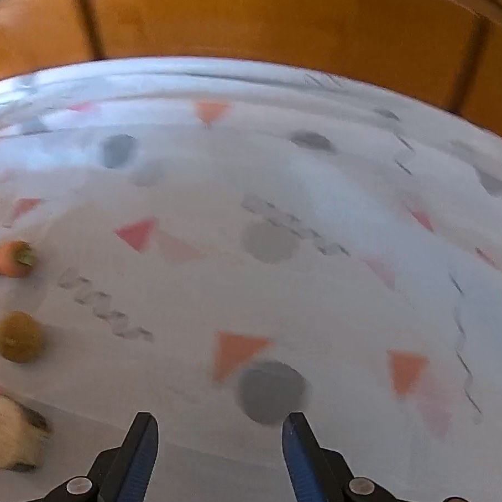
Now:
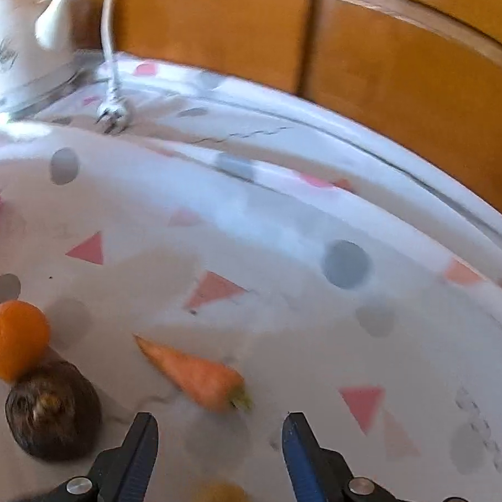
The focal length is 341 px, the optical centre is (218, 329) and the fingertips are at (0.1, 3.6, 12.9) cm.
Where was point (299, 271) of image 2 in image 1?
[84, 171]
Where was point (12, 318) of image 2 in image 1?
out of view
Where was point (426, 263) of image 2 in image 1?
[184, 121]
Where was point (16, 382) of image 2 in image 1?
out of view
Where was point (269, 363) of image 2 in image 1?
[59, 234]
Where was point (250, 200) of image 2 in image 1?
[44, 143]
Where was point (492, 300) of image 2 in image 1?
[256, 118]
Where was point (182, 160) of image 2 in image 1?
[0, 140]
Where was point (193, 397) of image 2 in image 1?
[5, 274]
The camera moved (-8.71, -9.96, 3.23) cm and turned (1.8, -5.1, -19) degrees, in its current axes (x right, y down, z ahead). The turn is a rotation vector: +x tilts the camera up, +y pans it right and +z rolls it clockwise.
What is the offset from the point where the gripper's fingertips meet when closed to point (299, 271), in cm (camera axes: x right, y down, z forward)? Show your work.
Match in image 1: (84, 171)
Lens distortion: too large to triangulate
Estimated depth ≈ 20.0 cm
Right of the camera ≈ 4.9 cm
Down from the camera ≈ -3.5 cm
From the fingertips = (right, down, depth) - fingertips = (4.9, -3.5, 20.0) - (0.1, 3.6, 12.9) = (4.8, -7.1, 7.1) cm
Would the fingertips close on that exact spot? no
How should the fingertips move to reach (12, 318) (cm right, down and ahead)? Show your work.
Match in image 1: out of view, so can't triangulate
Estimated depth ≈ 13.8 cm
Right of the camera ≈ -9.6 cm
Down from the camera ≈ -0.5 cm
From the fingertips = (right, down, depth) - fingertips = (-9.6, -0.5, 13.8) - (0.1, 3.6, 12.9) = (-9.7, -4.1, 0.9) cm
Would the fingertips close on that exact spot? no
